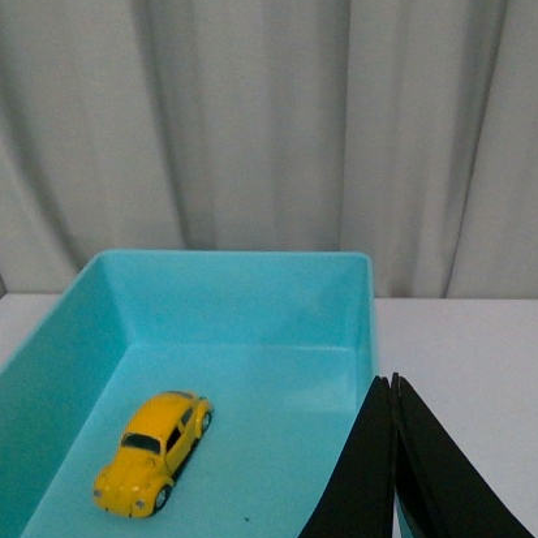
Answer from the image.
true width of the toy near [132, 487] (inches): 2
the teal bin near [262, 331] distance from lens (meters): 0.49
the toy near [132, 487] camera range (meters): 0.33
